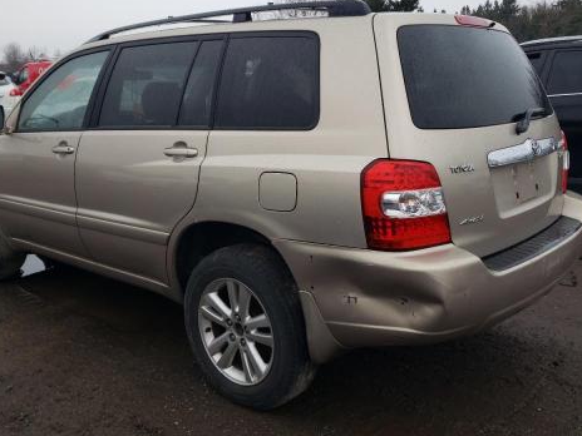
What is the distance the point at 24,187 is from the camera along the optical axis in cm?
386

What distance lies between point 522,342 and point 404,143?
1752 millimetres

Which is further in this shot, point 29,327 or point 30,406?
point 29,327

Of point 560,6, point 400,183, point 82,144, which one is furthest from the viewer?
point 560,6

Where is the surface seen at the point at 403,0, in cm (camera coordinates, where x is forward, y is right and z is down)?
(3187, 598, -1160)

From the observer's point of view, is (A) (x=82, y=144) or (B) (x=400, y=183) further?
(A) (x=82, y=144)

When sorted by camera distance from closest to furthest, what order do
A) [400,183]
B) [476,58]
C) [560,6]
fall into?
[400,183], [476,58], [560,6]

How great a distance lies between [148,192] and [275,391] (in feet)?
3.81

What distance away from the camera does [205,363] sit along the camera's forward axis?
9.67 ft

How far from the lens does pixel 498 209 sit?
2533mm

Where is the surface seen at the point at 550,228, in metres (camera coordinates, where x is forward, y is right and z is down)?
(2.97, 1.26, 0.05)

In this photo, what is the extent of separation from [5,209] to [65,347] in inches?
47.5

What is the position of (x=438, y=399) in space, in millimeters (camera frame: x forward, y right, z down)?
(2896, 693, 852)

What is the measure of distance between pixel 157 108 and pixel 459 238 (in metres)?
1.70

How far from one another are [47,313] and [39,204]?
729mm

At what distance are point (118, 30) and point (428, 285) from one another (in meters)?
2.51

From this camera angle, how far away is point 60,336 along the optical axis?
358 cm

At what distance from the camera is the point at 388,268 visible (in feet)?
7.36

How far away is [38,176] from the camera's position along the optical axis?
3719 millimetres

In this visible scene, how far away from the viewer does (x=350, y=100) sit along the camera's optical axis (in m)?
2.41

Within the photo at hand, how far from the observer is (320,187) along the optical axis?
2369mm

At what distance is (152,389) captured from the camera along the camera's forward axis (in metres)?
2.99
